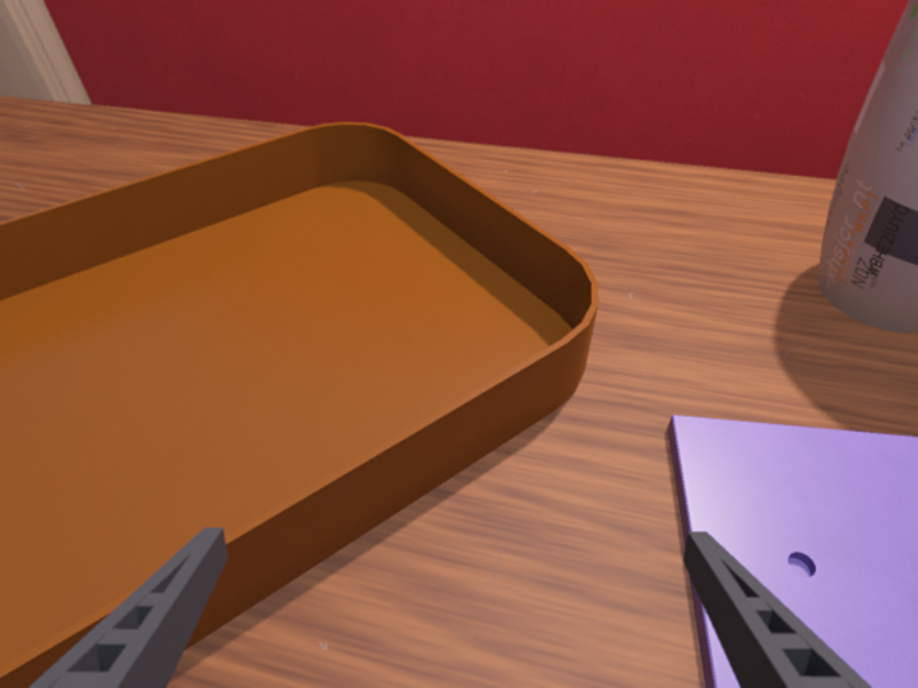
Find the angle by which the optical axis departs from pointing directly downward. ~45 degrees
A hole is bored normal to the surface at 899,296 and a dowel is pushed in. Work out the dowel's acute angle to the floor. ~13 degrees
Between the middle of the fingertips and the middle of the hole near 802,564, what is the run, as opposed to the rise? ~0.11 metres
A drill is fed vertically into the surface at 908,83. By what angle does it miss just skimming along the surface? ~2 degrees
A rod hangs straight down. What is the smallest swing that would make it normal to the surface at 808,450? ~0 degrees
